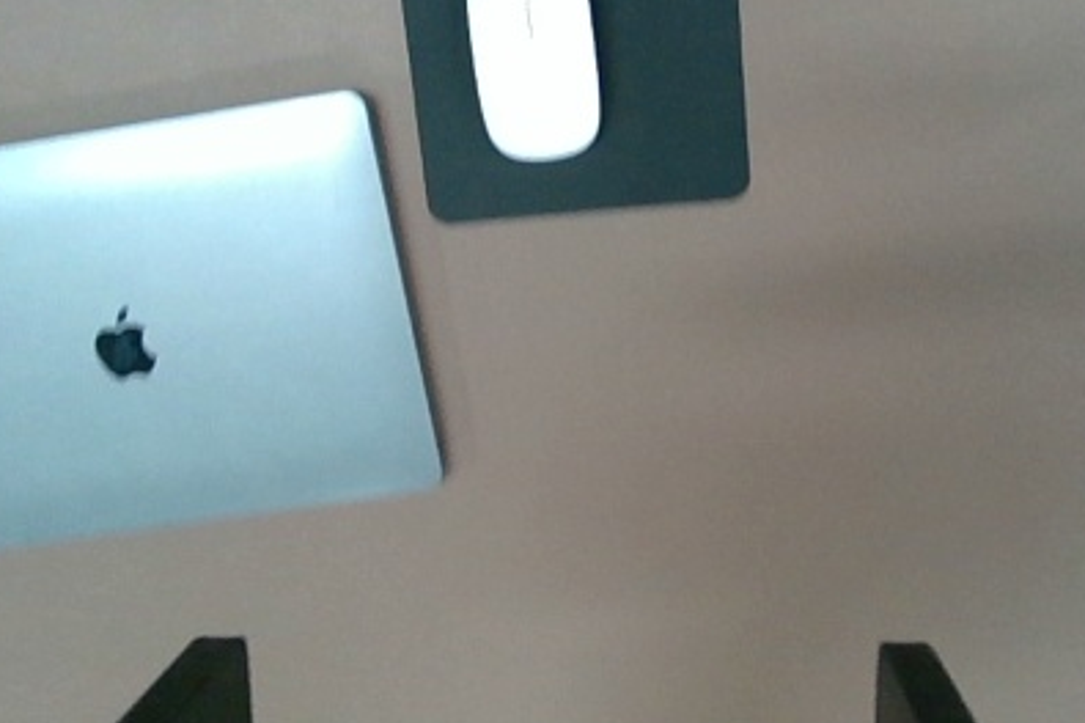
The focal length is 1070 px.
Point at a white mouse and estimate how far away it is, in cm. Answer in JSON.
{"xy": [531, 37], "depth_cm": 50.6}
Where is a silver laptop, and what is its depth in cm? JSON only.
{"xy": [135, 325], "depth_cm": 55.1}
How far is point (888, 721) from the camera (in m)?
0.140
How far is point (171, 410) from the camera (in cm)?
56.3
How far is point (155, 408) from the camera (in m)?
0.563
